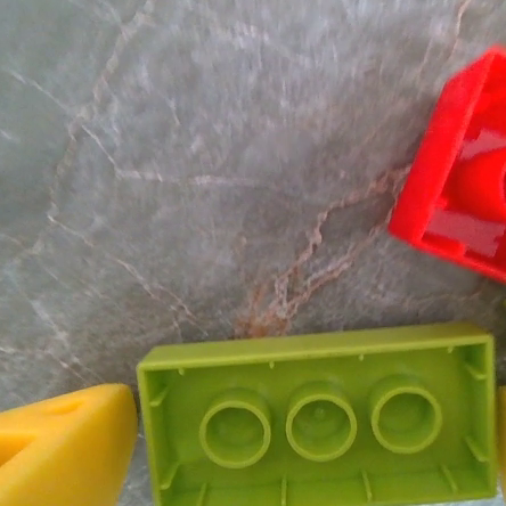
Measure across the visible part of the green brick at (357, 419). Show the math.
True span ≈ 6.3 cm
Opposite edges: (146, 436), (494, 409)
Apparent span = √((494 - 146)² + (436 - 409)²) = 349 px
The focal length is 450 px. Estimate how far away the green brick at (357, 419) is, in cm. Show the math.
Distance = focal length × true span / apparent span = 450 × 6.3 / 349 = 8.1 cm
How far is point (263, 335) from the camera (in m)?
0.09
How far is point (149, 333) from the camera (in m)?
0.09
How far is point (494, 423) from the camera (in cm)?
8.2
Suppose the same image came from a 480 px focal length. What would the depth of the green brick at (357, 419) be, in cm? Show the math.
Distance = focal length × true span / apparent span = 480 × 6.3 / 349 = 8.7 cm
